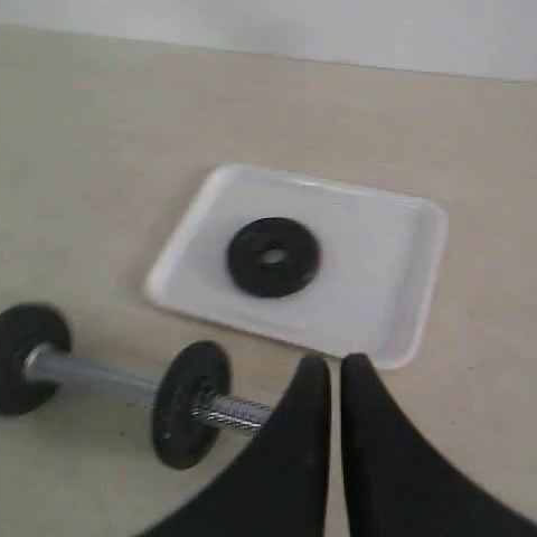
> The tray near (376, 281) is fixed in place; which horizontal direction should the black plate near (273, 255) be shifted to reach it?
right
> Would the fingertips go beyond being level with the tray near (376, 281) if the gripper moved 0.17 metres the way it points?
no
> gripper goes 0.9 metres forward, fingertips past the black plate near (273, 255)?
yes
